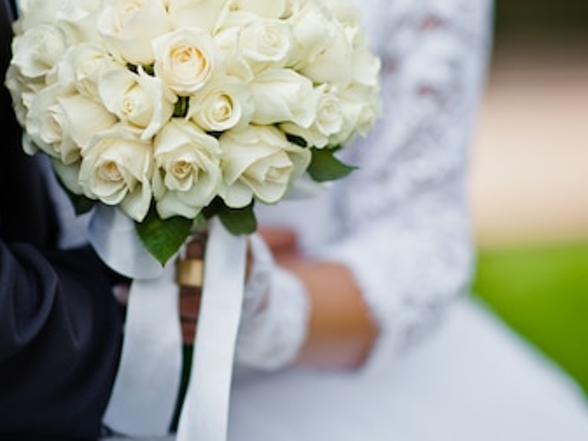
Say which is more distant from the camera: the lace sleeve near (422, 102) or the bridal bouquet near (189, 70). The lace sleeve is further away.
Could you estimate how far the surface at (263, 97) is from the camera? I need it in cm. 106.6 centimeters.
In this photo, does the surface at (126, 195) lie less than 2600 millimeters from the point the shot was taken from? yes
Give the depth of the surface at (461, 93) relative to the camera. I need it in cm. It's roughly 149.1 centimeters from the lens.
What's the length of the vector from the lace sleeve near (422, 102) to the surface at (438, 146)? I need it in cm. I get 3.8 centimeters.
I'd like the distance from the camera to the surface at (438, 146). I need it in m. That's 1.475 meters.
